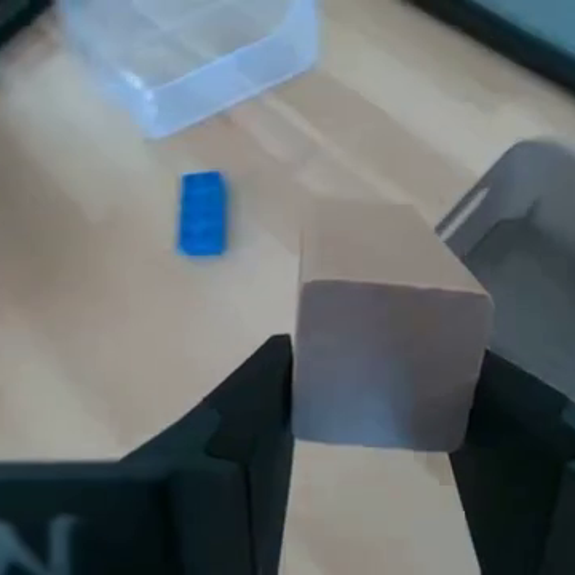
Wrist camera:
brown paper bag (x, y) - Not found
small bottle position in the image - Can't see any small bottle
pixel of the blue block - (202, 214)
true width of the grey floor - Not visible
